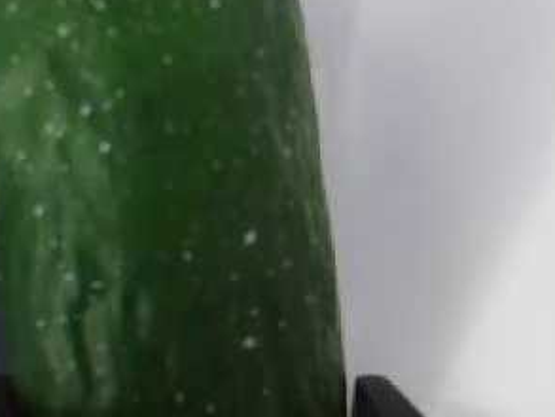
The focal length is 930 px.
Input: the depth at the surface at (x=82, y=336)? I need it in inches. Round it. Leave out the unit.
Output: 4
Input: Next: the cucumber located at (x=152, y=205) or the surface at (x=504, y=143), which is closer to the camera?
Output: cucumber located at (x=152, y=205)
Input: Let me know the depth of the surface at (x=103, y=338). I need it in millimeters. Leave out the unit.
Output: 95
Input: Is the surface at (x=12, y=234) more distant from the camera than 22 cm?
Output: Nope.
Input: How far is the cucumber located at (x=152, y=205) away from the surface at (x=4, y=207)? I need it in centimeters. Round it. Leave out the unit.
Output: 2
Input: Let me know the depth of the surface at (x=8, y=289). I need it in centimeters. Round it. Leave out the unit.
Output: 10
